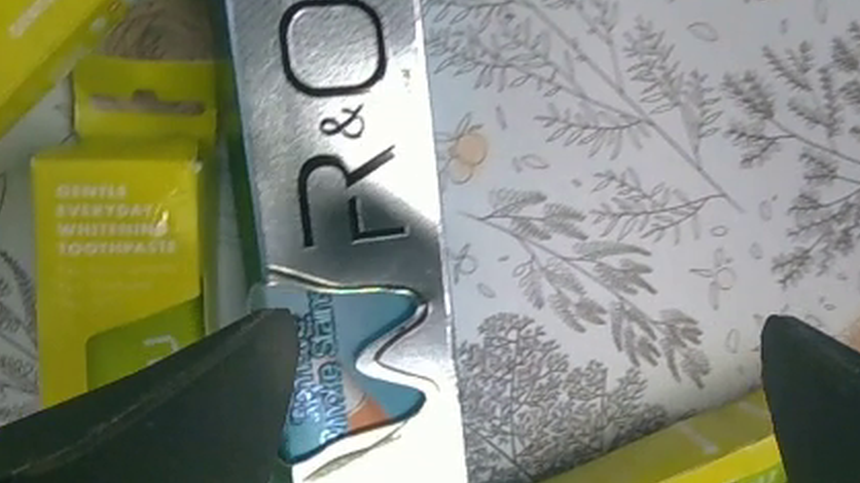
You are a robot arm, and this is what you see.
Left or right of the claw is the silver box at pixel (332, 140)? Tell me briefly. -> Horizontally, the silver box at pixel (332, 140) is offset from the gripper to the left.
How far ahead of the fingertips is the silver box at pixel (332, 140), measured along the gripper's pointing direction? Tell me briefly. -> The axial distance from the jaws to the silver box at pixel (332, 140) is 63 mm.
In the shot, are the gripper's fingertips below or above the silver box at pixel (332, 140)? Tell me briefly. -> The gripper's fingertips appear below the silver box at pixel (332, 140) in the shot.
